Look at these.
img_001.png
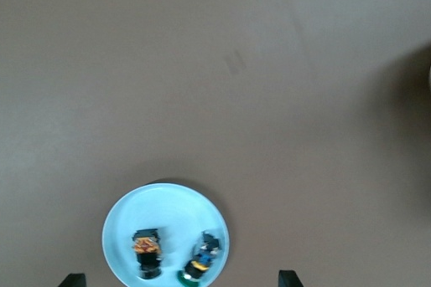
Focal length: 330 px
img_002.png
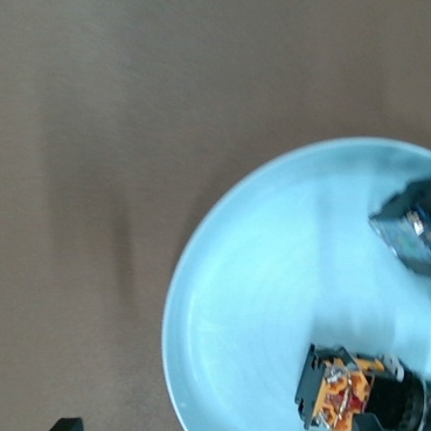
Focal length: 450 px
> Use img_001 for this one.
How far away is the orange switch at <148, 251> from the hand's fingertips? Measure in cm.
The Euclidean distance from the gripper fingertips to the orange switch at <148, 251> is 31.8 cm.
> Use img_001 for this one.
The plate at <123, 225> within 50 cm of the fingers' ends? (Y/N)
Y
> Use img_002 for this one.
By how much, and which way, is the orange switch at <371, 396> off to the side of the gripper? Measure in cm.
The side offset from the fingertips to the orange switch at <371, 396> works out to 6.6 cm to the right.
